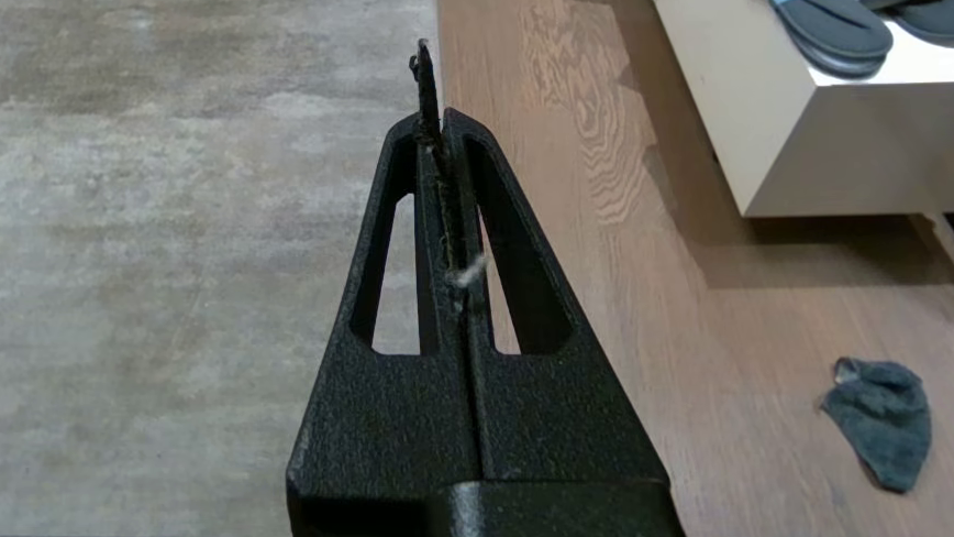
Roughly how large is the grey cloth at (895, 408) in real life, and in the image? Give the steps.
Physical size ≈ 12.1 cm
Edge pixels: (850, 441), (922, 390)
Apparent size = √((922 - 850)² + (441 - 390)²) = 88 px
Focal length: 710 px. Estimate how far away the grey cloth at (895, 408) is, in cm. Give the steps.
Depth = focal length · physical size / apparent size = 710 · 12.1 / 88 = 97.6 cm
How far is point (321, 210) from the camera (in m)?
1.313
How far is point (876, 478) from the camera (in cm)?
98.4
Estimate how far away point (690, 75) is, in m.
1.332
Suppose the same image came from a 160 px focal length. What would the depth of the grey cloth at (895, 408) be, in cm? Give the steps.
Depth = focal length · physical size / apparent size = 160 · 12.1 / 88 = 22.0 cm
